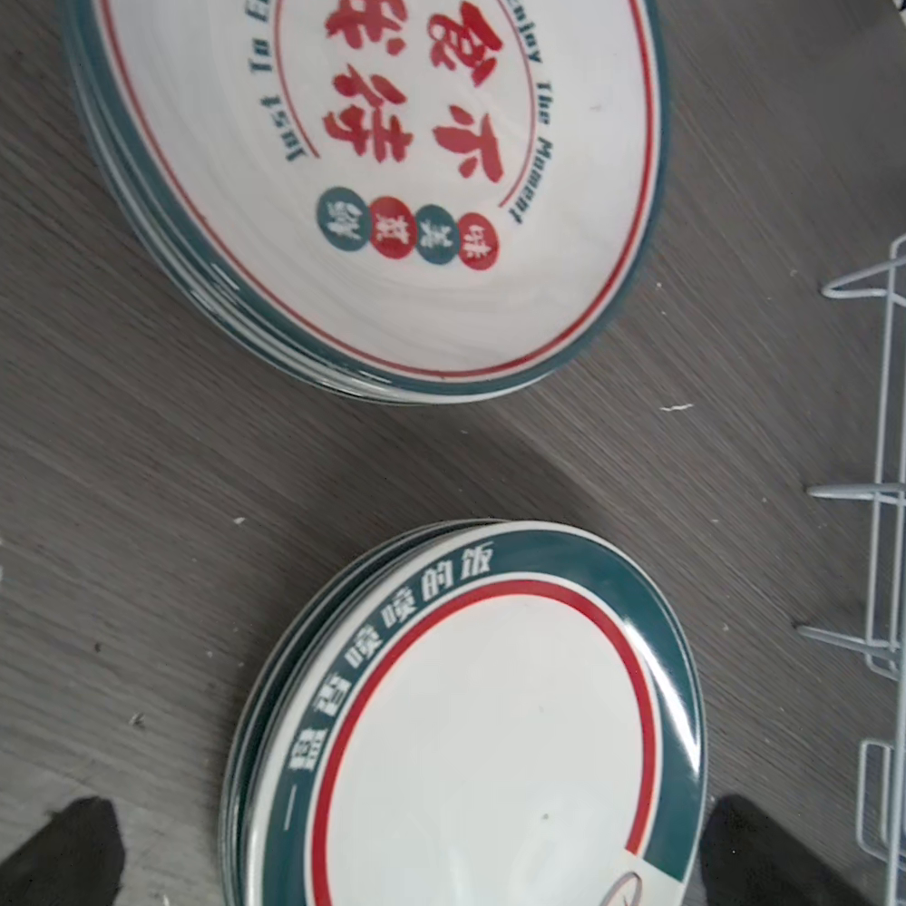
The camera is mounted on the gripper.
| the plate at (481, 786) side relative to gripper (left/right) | Right |
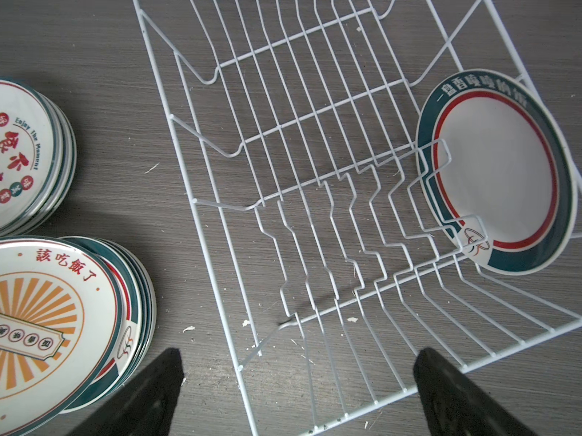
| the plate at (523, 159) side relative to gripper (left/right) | Right |
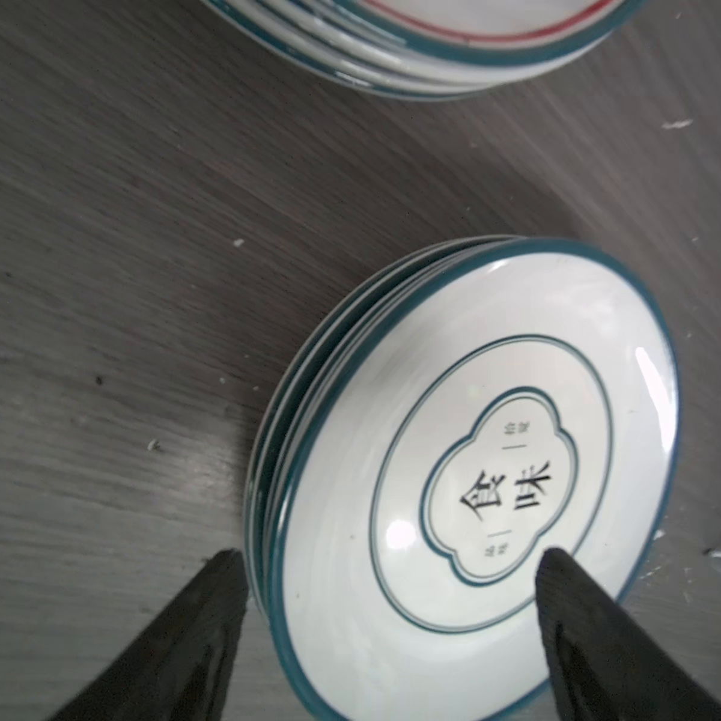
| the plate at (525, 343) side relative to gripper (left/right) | Right |
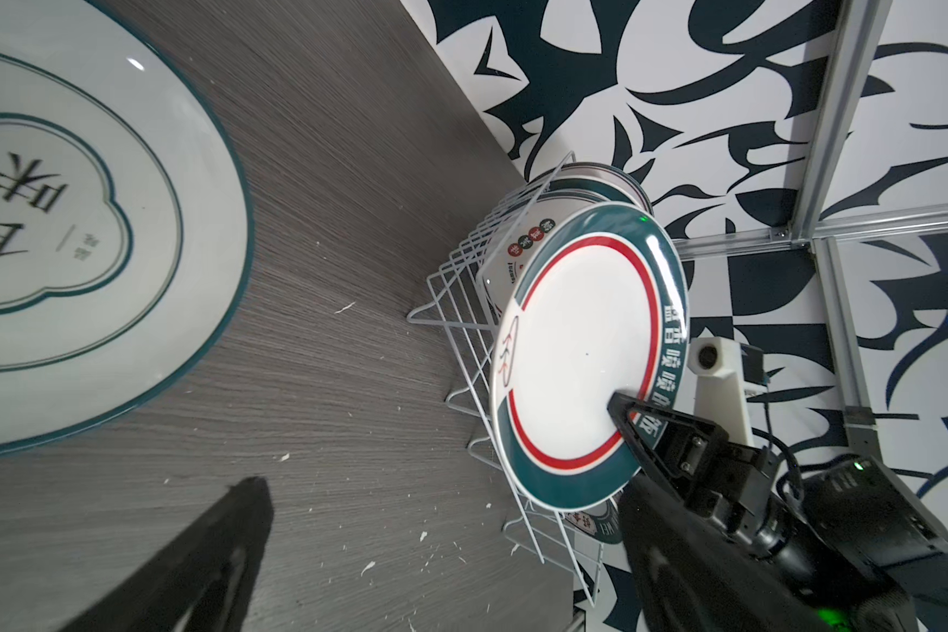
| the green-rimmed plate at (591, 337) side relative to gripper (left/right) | Right |
